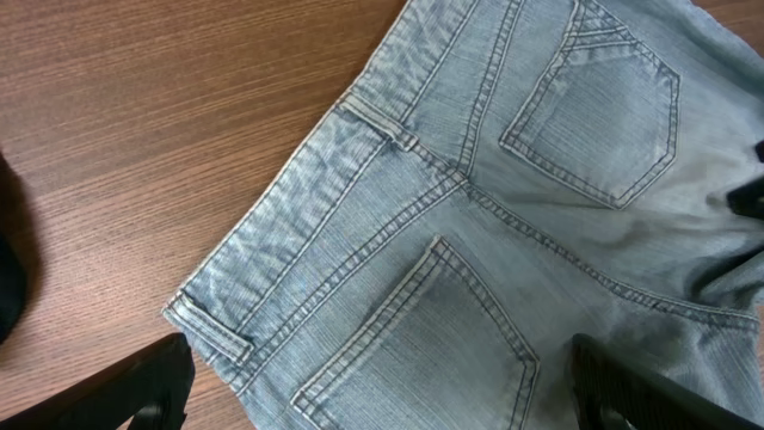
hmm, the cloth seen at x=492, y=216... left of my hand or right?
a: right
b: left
a
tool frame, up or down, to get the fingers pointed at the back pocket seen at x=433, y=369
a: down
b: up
a
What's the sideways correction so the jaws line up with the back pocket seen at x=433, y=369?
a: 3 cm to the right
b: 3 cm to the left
a
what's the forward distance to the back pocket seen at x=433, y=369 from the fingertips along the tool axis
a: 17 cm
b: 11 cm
b
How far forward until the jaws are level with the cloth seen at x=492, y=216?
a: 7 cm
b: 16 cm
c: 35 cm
b
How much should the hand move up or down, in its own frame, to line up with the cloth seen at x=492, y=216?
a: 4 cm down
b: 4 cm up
a
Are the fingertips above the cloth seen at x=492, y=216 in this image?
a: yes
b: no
b
